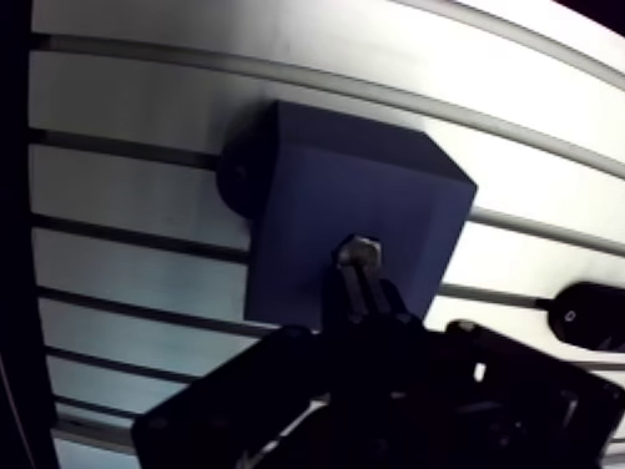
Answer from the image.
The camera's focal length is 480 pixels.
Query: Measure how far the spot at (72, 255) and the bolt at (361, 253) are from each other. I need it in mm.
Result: Close to 170mm.
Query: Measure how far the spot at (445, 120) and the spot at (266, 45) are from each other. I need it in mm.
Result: Close to 96mm.
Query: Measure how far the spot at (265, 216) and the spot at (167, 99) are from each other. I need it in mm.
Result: Close to 89mm.
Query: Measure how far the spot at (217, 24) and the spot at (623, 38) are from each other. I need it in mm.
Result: Close to 218mm.
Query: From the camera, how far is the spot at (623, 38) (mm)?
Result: 210mm or so.
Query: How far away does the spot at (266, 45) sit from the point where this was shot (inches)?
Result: About 8.1in from the camera.
